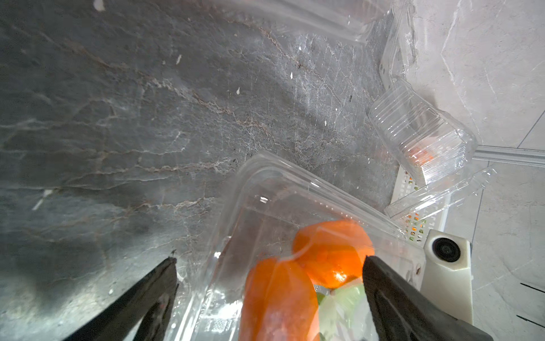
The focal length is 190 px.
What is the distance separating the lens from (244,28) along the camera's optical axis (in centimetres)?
12.5

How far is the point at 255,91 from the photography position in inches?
5.48

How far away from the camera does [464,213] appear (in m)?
0.613

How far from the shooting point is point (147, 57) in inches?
3.62

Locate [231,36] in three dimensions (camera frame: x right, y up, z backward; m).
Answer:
(-0.025, 0.074, -0.120)

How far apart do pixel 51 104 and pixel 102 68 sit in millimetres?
22

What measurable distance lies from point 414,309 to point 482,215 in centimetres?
80.4

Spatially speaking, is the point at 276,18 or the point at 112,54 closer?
the point at 112,54

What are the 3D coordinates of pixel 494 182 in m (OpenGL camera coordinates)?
(0.690, -0.058, -0.590)

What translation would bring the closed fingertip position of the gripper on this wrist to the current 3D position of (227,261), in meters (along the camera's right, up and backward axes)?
(-0.034, -0.020, -0.051)

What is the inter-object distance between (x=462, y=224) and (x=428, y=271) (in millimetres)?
629

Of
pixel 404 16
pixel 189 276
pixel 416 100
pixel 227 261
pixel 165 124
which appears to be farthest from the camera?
pixel 404 16

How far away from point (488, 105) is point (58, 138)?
710 millimetres

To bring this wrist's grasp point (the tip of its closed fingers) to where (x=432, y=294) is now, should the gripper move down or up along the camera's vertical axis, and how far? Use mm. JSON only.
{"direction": "down", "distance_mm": 62}

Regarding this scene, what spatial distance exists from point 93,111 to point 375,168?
1.287 ft

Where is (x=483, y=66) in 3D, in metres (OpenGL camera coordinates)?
(0.401, 0.171, -0.360)

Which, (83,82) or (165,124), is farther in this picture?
(165,124)

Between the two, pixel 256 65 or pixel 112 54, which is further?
pixel 256 65

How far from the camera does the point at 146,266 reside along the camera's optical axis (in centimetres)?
10.6

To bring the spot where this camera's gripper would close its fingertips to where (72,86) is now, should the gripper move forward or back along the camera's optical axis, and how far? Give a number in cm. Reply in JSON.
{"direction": "back", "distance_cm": 1.9}

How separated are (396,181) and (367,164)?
225 mm

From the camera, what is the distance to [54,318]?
0.084 meters

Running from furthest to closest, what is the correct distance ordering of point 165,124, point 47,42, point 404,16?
point 404,16 → point 165,124 → point 47,42

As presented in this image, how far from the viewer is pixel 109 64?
0.083m

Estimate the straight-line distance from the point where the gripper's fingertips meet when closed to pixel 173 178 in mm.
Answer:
72

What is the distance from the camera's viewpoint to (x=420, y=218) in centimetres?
41.9

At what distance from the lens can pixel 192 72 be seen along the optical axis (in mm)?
107
